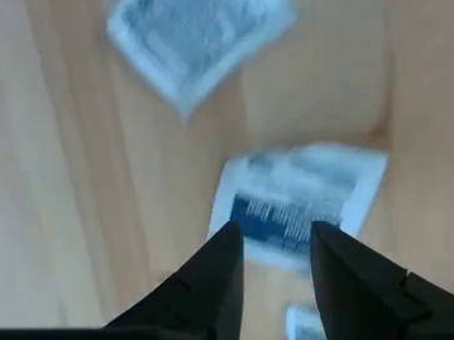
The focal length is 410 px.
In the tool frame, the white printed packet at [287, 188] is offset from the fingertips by 0.2 centimeters to the right, 0.6 centimeters up and 2.5 centimeters forward.
